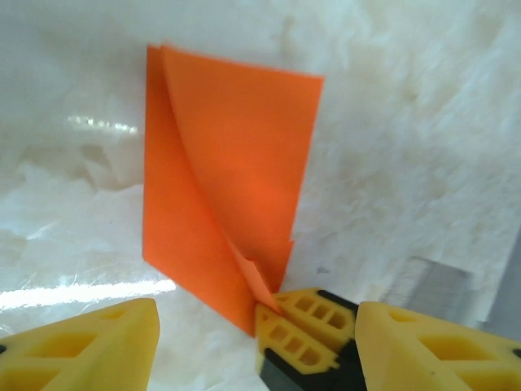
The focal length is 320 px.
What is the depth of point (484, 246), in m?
0.429
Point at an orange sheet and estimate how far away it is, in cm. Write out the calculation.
Position in the image: (229, 132)
Edges: (193, 292), (236, 63)
Size in the image = √((236 − 193)² + (292 − 63)²) = 233 px
True size ≈ 12.8 cm
Depth = focal length × true size ÷ size in the image = 320 × 12.8 ÷ 233 = 17.6 cm
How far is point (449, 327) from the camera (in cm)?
7.3
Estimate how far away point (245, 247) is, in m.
0.197
